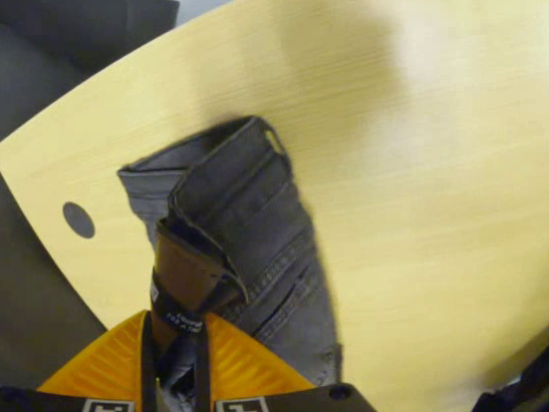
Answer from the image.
[INFO] closest to lens, point <325, 206> or point <209, 57>: Point <209, 57>.
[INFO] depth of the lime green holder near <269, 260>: Not in view.
[INFO] the jeans near <249, 210> distance from viewpoint: 0.207 meters.
[INFO] camera range gap the table near <428, 141> over point <222, 310>: 0.081 meters.
[INFO] dist point <329, 29> to point <330, 84>: 0.044 meters.
